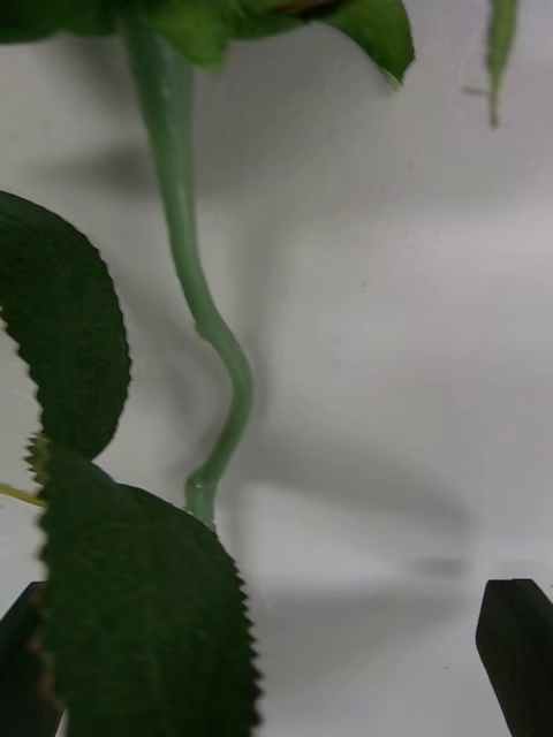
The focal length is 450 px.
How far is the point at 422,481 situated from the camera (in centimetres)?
10.1

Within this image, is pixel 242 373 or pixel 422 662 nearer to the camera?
pixel 242 373

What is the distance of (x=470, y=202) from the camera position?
0.260ft

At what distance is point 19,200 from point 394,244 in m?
0.07

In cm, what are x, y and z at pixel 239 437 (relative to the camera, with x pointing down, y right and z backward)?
(1.5, -0.7, -9.9)

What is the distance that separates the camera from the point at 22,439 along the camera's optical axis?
0.11 meters

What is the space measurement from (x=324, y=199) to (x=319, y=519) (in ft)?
0.23

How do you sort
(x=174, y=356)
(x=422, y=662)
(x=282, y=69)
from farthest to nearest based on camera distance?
(x=422, y=662) → (x=174, y=356) → (x=282, y=69)

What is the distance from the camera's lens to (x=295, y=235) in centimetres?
8.4

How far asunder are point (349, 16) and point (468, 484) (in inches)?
3.62

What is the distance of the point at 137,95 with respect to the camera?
0.08 m

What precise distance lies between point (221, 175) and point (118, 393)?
0.145ft

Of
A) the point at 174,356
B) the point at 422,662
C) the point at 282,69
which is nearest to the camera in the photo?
the point at 282,69

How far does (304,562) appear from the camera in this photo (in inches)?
4.44

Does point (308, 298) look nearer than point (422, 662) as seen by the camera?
Yes

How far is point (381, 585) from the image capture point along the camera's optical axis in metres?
0.11

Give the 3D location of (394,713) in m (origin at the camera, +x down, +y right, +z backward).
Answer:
(0.101, 0.036, -0.132)

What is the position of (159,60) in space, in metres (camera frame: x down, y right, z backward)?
(-0.050, -0.018, -0.073)

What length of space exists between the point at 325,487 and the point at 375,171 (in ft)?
0.22

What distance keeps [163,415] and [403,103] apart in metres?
0.08

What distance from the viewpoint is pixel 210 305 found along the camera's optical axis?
0.09 metres

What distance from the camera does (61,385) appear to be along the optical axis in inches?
2.67
